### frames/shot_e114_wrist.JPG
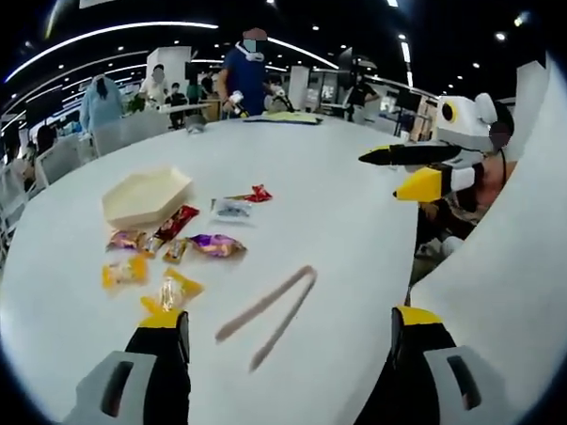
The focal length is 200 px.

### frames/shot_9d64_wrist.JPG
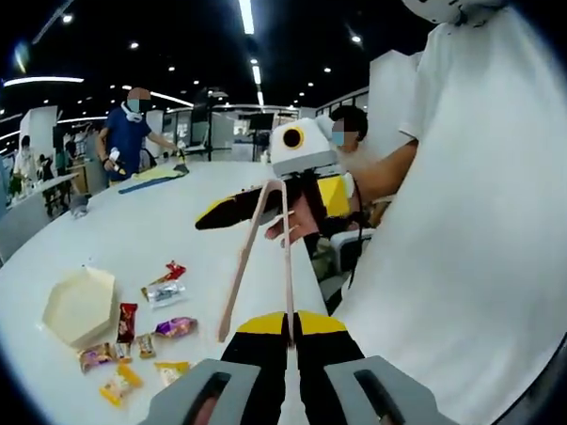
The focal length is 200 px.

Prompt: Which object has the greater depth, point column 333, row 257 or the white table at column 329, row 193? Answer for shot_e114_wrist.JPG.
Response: white table at column 329, row 193

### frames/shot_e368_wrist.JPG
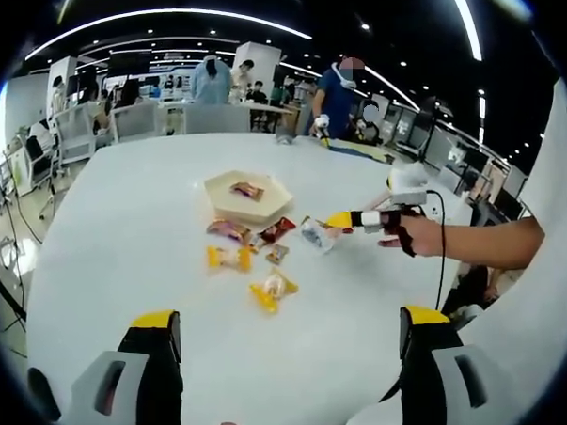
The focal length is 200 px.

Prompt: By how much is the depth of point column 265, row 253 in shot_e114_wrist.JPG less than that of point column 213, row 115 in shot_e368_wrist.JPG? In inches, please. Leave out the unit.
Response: 29.8

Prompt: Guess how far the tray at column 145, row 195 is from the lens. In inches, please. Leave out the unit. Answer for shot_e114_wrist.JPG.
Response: 14.0

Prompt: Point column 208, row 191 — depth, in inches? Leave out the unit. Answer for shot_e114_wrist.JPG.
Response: 15.8

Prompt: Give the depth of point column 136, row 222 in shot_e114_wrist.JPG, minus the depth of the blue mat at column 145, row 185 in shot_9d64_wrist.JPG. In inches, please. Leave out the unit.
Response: -27.9

